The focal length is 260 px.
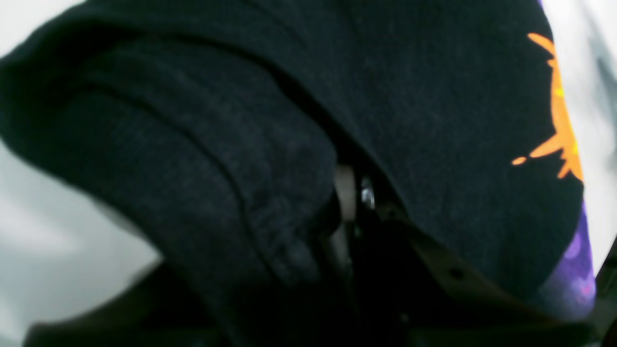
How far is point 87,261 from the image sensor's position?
0.098 metres

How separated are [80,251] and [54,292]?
0.017 meters

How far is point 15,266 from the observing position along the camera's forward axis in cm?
9.2

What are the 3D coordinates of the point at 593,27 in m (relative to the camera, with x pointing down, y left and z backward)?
(-0.100, -0.187, -0.170)

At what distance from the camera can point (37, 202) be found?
94 mm

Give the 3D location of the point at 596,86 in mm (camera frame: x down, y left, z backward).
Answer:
(-61, -190, -172)

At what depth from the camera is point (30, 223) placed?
9.3cm

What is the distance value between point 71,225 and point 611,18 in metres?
0.334

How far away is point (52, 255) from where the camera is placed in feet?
0.311

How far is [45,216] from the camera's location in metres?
0.094

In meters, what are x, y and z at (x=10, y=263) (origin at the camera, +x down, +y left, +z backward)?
(0.032, 0.109, -0.091)

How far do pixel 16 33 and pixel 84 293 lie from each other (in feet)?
0.321

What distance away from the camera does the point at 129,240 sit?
4.09 inches

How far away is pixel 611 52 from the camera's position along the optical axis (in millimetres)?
176

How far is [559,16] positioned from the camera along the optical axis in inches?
6.33
